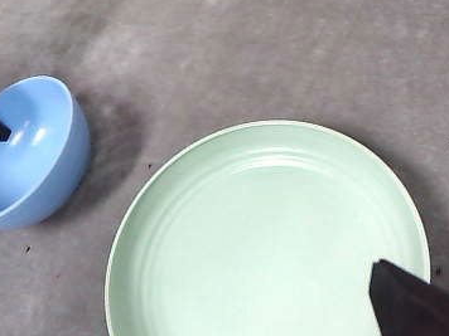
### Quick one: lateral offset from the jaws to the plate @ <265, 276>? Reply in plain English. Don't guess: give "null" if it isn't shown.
Should be 65 millimeters to the right.

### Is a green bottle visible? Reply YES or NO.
NO

